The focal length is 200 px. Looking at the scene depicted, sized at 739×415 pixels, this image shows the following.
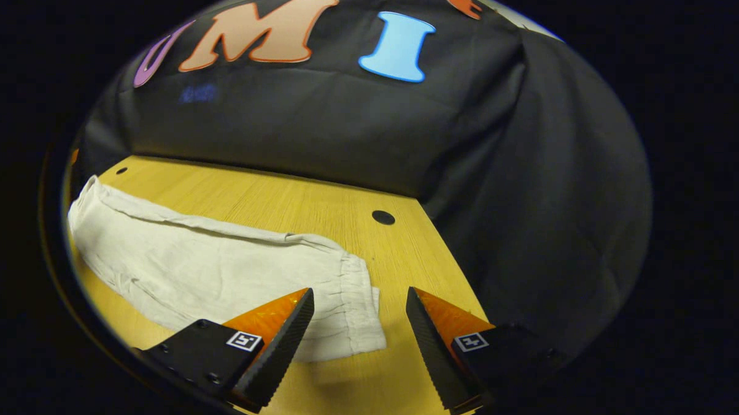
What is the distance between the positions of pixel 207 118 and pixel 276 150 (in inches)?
9.62

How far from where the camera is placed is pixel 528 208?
456 millimetres

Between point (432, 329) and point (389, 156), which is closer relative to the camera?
point (432, 329)

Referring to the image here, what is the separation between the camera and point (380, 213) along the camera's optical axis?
46.9 centimetres

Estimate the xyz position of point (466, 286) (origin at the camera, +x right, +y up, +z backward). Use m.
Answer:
(0.177, -0.161, -0.302)

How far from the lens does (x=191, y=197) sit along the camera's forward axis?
290 mm

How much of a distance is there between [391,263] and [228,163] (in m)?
0.522

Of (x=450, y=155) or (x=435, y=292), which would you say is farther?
(x=450, y=155)

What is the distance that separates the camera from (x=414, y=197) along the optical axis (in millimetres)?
611

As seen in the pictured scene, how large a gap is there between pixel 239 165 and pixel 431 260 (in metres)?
0.556

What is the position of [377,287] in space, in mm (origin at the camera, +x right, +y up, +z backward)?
(13, -126, -254)

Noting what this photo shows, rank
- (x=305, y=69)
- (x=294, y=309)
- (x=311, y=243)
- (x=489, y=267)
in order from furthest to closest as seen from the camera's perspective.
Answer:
(x=489, y=267) → (x=305, y=69) → (x=311, y=243) → (x=294, y=309)

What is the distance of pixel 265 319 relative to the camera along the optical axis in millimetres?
85

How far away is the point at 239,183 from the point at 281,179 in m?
0.118

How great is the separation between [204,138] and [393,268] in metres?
0.604

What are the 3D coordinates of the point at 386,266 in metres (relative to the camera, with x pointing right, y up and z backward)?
(0.028, -0.108, -0.304)

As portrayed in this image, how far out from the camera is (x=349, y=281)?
235 millimetres

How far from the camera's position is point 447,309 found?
0.332 feet

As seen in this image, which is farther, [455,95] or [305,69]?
[455,95]

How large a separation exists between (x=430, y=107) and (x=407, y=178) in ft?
0.788

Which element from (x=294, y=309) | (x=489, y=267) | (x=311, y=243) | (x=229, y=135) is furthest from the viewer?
(x=489, y=267)

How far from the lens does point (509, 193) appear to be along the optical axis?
531mm

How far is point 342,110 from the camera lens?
1.338ft
